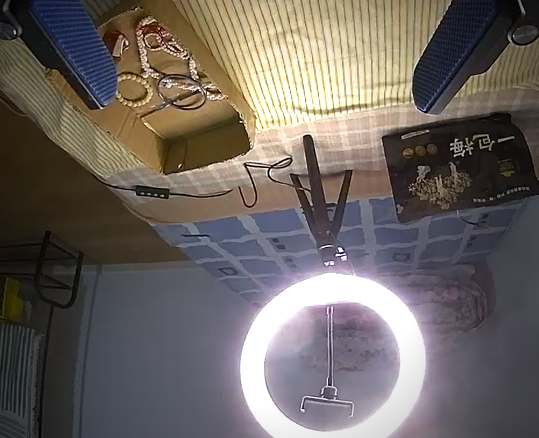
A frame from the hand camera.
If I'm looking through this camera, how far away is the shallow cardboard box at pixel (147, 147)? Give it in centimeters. approx. 52.1 centimetres
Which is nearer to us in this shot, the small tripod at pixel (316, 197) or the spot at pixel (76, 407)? the small tripod at pixel (316, 197)
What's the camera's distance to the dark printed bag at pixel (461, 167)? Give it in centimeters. approx. 48.7 centimetres
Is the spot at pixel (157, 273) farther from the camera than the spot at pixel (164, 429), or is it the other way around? the spot at pixel (157, 273)
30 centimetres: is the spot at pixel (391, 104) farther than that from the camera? yes
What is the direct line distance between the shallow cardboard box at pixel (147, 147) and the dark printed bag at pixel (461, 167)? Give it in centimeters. approx. 48.2 centimetres
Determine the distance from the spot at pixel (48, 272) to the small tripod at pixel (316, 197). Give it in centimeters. approx. 245.9 centimetres
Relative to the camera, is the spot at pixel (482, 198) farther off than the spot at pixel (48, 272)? no
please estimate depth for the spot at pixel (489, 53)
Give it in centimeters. approx. 7.3 centimetres
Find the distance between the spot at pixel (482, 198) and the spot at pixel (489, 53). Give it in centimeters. approx. 46.3 centimetres
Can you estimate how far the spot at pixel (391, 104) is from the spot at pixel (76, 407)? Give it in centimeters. approx. 241.1 centimetres
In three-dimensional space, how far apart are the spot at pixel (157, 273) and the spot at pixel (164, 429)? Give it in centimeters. approx. 94.8 centimetres
